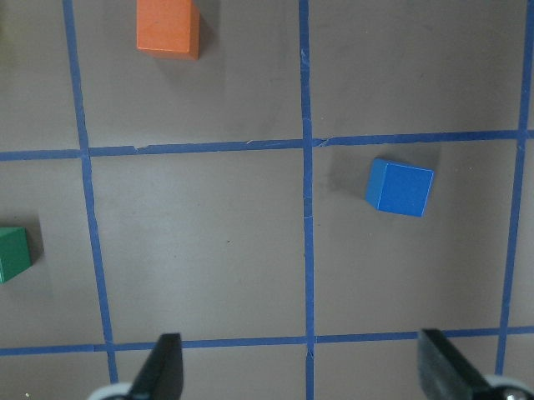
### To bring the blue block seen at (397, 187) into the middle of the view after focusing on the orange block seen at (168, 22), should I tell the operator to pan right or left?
right

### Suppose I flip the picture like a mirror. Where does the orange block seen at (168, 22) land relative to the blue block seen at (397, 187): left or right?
right

